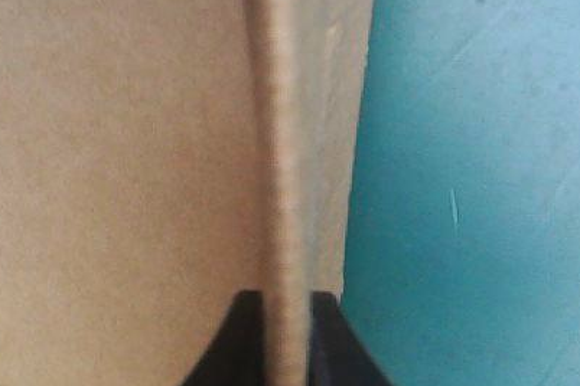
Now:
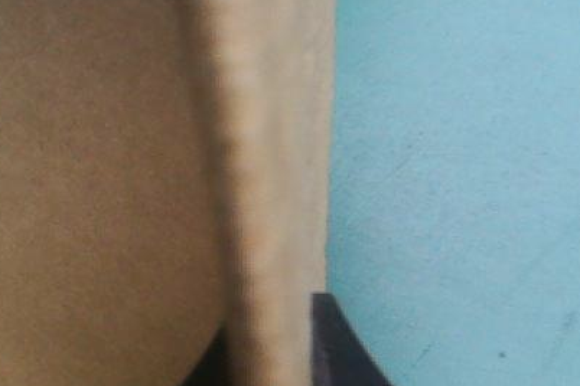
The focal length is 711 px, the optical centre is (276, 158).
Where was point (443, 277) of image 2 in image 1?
[563, 228]
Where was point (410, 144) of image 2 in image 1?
out of view
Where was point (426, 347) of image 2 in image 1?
[529, 362]
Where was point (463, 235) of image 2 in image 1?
out of view
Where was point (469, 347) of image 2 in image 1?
out of view
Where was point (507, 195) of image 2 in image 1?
out of view
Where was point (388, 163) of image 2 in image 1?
[442, 0]
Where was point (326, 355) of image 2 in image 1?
on the gripper
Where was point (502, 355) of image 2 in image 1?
out of view
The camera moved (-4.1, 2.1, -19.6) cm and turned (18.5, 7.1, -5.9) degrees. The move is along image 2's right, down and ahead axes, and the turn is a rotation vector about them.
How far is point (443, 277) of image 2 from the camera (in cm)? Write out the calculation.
Match in image 1: (563, 228)
Lens distortion: small
With the camera's turn undone = (563, 228) rotated by (-18.5, -7.1, 5.9) degrees = (465, 495)
Shift in y = 495 - 277 = 218 px
Pixels from centre = 495 - 158 = 337 px
Depth = (focal length * move down - pixels from centre * move ahead) / shift = (711 * 2.1 - 337 * (-19.6)) / 218 = (1493.1 - (-6605.2)) / 218 = 8098.3 / 218 = 37.1 cm
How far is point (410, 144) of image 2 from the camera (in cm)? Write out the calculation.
Match in image 1: out of view, so can't triangulate
Depth: about 39.1 cm
